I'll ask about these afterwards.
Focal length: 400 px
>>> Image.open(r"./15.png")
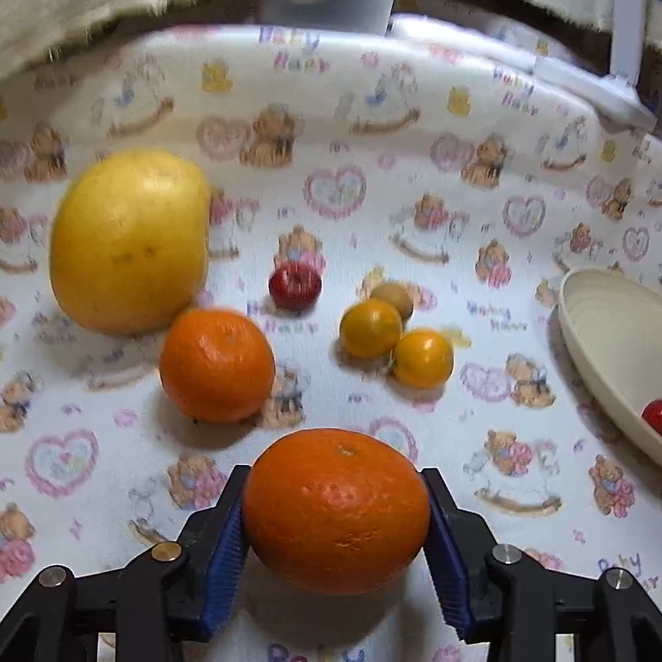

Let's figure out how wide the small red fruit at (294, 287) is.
The estimated width of the small red fruit at (294, 287) is 0.027 m.

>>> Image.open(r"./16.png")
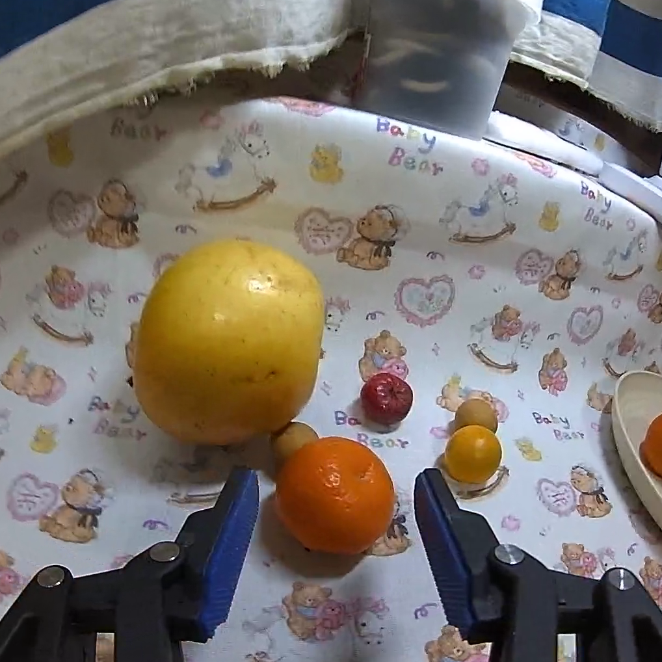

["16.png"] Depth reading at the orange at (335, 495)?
Along the camera's viewing axis, the orange at (335, 495) is 0.131 m out.

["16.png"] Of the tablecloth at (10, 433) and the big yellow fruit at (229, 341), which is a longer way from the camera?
Given the tablecloth at (10, 433) and the big yellow fruit at (229, 341), the farther one from the lens is the tablecloth.

